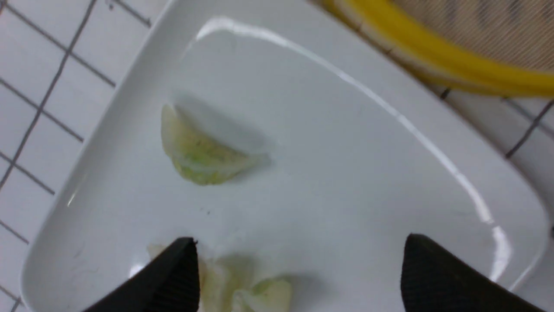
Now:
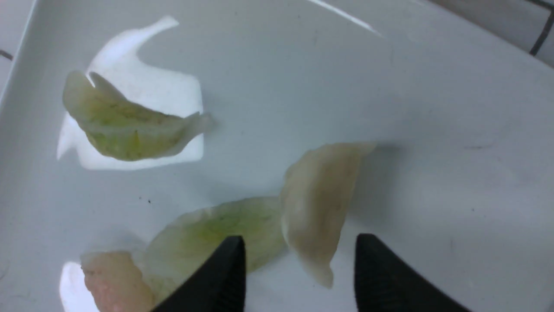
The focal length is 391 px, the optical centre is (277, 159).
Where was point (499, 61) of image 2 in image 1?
[488, 154]
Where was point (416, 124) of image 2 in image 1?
[420, 185]
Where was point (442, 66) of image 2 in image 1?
[447, 147]
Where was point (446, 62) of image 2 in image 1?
[450, 145]
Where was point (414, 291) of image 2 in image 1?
on the gripper
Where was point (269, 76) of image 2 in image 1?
[317, 132]
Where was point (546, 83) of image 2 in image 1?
[517, 175]
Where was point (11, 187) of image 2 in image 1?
[95, 187]
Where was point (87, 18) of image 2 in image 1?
[179, 65]
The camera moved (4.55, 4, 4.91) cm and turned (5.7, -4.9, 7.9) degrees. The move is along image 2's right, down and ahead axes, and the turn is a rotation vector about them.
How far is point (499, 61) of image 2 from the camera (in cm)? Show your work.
In image 1: (488, 154)
Lens distortion: small
With the camera's turn undone = (488, 154) rotated by (-5.7, 4.9, -7.9) degrees = (533, 161)
Parallax in y = 161 - 61 = 100 px
Pixels from centre = 161 - 159 = 2 px
Depth = (focal length * move down - pixels from centre * move ahead) / parallax = (391 * 4 - 2 * 4.91) / 100 = (1564 - 9.82) / 100 = 1554.18 / 100 = 15.5 cm
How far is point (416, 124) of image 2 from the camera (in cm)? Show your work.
In image 1: (420, 185)
Lens distortion: small
With the camera's turn undone = (420, 185) rotated by (-5.7, 4.9, -7.9) degrees = (466, 203)
Parallax in y = 203 - 124 = 79 px
Pixels from centre = 203 - 159 = 44 px
Depth = (focal length * move down - pixels from centre * move ahead) / parallax = (391 * 4 - 44 * 4.91) / 79 = (1564 - 216.04) / 79 = 1347.96 / 79 = 17.1 cm
